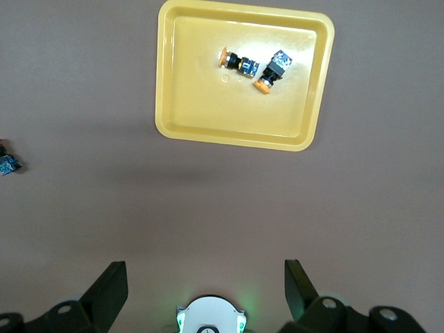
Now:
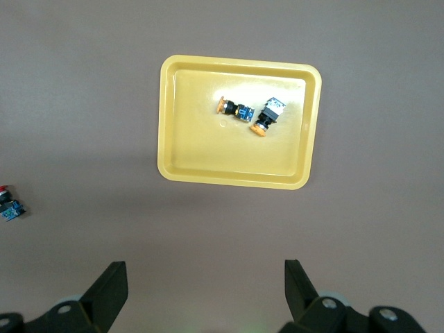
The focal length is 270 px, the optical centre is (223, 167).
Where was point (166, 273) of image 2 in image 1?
[164, 232]
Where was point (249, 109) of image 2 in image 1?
[253, 62]
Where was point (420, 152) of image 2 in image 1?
[434, 115]
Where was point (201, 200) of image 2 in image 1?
[200, 160]
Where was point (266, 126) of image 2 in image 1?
[271, 82]
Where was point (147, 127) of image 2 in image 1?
[144, 81]
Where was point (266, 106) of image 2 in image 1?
[272, 60]
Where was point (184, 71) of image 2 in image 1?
[185, 18]
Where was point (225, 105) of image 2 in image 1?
[228, 58]
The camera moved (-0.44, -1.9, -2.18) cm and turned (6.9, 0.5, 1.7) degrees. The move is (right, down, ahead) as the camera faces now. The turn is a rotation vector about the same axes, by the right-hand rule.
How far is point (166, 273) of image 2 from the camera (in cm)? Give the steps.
Match in image 1: (164, 232)
Lens distortion: small
With the camera's turn undone = (164, 232) rotated by (-6.9, -0.5, -1.7) degrees = (162, 270)
Disparity in x = 162 − 166 = -4 px, too small to triangulate
Estimated depth ≈ 65.9 cm
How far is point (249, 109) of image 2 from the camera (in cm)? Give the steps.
Match in image 1: (253, 62)
Lens distortion: small
With the camera's turn undone = (253, 62) rotated by (-6.9, -0.5, -1.7) degrees = (247, 97)
Disparity in y = 97 − 109 = -12 px
Pixels from centre = 97 − 167 = -70 px
Depth = (focal length × move down − pixels from centre × move ahead) ÷ disparity = (270 × (-1.9) − (-70) × (-2.18)) ÷ (-12) = (-513 − 152.6) ÷ (-12) = -665.6 ÷ (-12) = 55.5 cm
